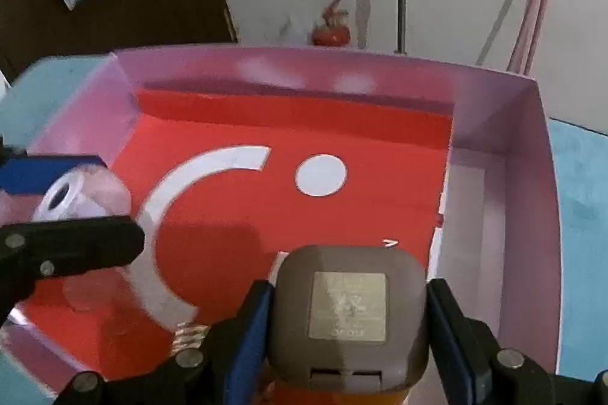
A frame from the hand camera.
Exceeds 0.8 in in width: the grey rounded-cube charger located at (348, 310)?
yes
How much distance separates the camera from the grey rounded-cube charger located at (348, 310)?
The depth is 10.5 cm.
